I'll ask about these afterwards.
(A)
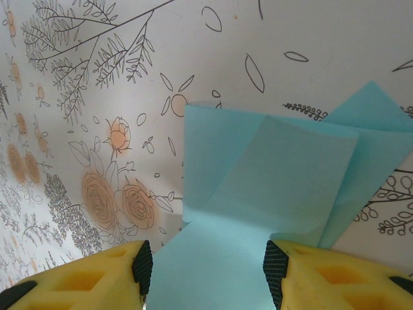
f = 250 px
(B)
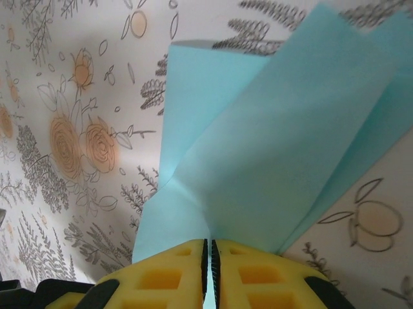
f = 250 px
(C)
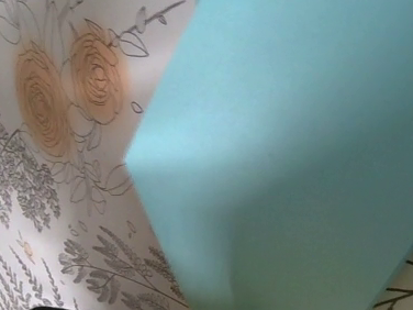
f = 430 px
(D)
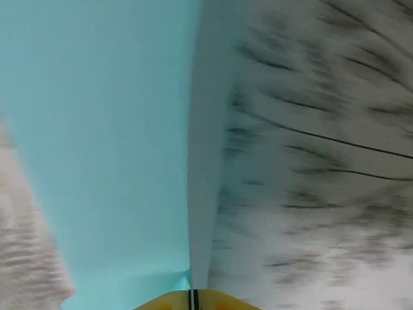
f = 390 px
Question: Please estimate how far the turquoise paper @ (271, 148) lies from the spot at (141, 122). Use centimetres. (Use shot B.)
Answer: Roughly 5.8 cm.

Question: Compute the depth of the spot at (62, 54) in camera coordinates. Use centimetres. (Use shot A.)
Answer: Roughly 14.8 cm.

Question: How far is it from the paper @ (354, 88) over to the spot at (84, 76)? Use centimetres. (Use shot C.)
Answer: Roughly 8.9 cm.

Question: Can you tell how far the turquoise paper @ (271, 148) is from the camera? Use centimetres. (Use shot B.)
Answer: Roughly 7.2 cm.

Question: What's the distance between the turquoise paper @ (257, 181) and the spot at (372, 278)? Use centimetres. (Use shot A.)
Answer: Roughly 4.1 cm.

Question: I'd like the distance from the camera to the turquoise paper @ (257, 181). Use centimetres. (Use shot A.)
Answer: Roughly 8.7 cm.

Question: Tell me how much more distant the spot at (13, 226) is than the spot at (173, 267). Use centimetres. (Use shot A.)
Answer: Roughly 19.3 cm.

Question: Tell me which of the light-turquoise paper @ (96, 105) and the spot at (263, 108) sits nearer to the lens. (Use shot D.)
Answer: The spot at (263, 108).

